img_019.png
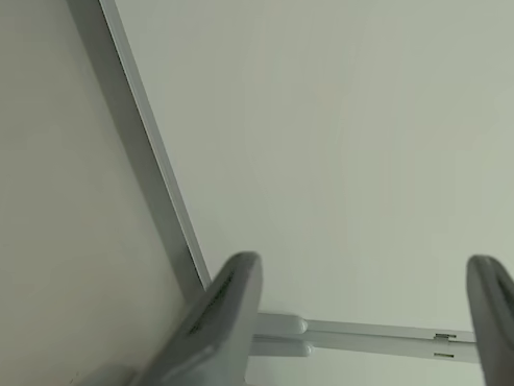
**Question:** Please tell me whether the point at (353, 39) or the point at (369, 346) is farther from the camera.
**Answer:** That would be the point at (369, 346).

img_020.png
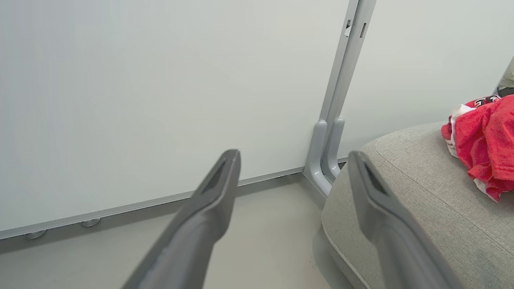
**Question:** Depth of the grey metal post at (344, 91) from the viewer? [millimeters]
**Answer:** Looks like 742 mm.

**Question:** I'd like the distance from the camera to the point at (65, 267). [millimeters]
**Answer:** Looks like 569 mm.

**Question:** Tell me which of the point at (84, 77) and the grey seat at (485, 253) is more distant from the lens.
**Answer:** the point at (84, 77)

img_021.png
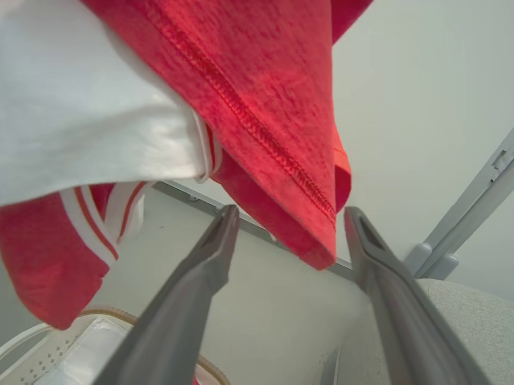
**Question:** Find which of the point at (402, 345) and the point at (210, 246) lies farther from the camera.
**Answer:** The point at (210, 246) is further away.

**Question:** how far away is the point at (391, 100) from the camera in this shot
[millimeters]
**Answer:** Around 527 mm.

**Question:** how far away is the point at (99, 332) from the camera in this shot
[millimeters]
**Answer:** Around 412 mm.

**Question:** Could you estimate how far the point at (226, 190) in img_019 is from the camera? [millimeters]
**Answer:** Around 803 mm.

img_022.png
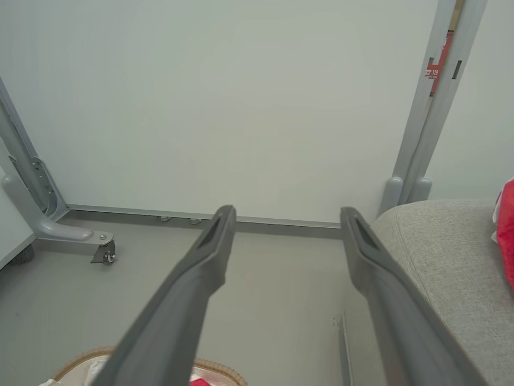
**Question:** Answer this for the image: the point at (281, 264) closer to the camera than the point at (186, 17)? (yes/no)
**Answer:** no

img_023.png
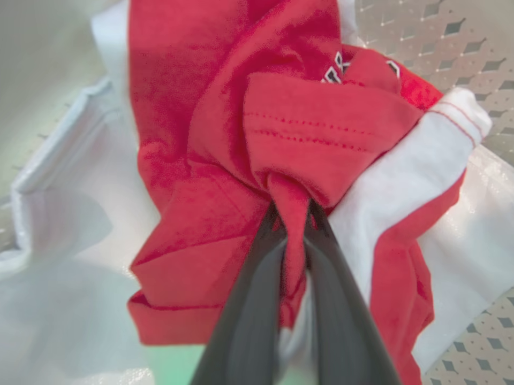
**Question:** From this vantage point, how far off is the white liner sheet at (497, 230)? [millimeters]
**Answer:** Roughly 127 mm from the viewpoint.

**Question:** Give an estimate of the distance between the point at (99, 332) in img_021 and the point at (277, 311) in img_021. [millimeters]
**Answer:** Around 394 mm, point to point.

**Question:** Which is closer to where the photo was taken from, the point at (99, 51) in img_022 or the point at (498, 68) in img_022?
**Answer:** That would be the point at (498, 68) in img_022.

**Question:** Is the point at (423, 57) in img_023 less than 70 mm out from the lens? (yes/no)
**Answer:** no

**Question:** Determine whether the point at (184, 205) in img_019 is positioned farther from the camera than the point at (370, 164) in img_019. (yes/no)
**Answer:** yes

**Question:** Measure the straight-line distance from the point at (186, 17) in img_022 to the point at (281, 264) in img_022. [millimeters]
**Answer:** The distance is about 617 mm.

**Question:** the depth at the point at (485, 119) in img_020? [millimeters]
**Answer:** That's 376 mm.

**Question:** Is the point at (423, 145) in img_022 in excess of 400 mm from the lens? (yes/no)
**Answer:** yes

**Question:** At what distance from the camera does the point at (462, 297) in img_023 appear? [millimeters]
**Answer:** 130 mm from the camera.

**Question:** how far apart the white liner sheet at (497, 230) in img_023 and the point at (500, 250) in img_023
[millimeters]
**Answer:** It's about 12 mm.

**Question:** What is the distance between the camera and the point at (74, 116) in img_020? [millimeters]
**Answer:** Approximately 512 mm.

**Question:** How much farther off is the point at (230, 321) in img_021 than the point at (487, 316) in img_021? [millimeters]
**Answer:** My estimate is 310 mm.

